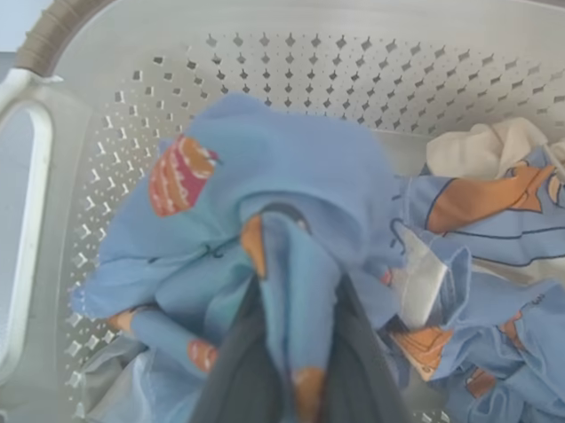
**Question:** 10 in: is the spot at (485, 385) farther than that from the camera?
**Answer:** no

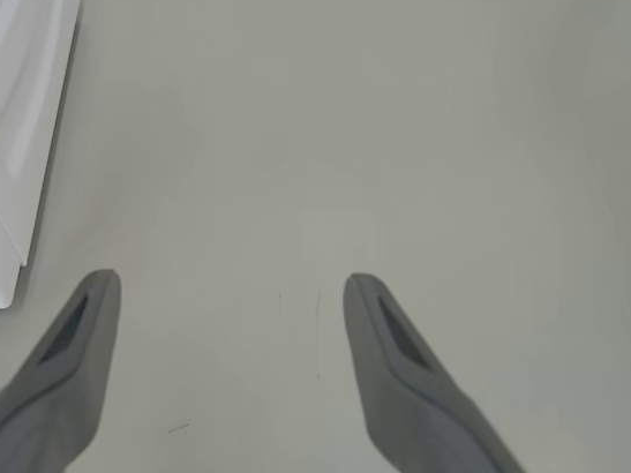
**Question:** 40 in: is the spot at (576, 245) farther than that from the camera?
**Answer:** no

